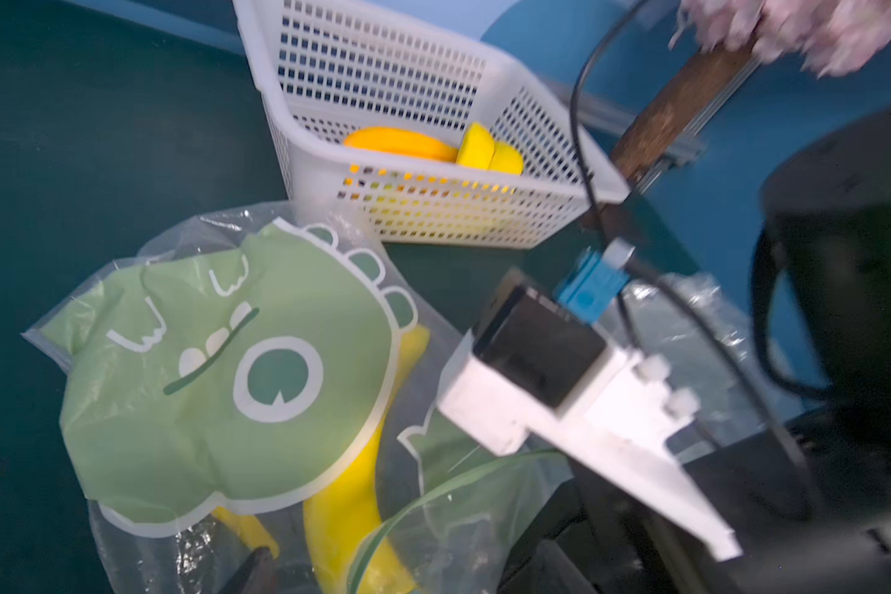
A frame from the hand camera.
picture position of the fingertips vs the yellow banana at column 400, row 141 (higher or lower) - lower
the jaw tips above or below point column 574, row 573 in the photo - above
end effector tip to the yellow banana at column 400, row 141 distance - 393 mm
